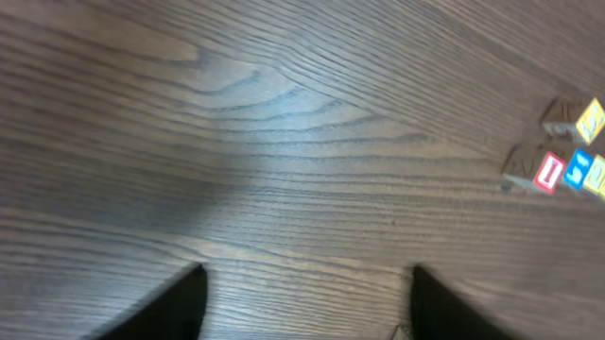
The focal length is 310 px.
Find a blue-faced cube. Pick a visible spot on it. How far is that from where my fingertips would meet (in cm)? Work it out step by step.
Where the fingertips would meet: at (301, 279), depth ≈ 9.5 cm
Blue-faced cube: at (580, 163), depth ≈ 27.7 cm
Ahead = object depth - fingertip depth = 27.7 - 9.5 = 18.2 cm
Right of the fingertips ≈ 25.3 cm
Down from the fingertips ≈ -4.0 cm
Total distance = √(ahead² + right² + down²) = √(18.2² + 25.3² + (-4.0)²) = 31.4 cm
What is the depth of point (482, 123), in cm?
27.0
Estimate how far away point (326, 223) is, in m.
0.24
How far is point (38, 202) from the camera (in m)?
0.18
